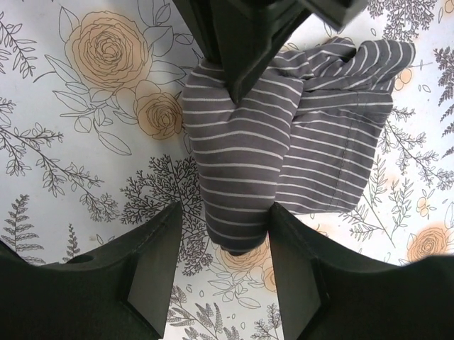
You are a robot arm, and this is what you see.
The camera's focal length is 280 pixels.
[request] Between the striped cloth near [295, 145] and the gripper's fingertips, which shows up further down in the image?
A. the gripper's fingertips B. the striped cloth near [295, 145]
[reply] A
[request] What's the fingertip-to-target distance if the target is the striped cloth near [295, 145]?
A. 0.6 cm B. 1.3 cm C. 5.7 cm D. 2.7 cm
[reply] C
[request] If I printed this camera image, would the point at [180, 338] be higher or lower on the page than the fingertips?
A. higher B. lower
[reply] B
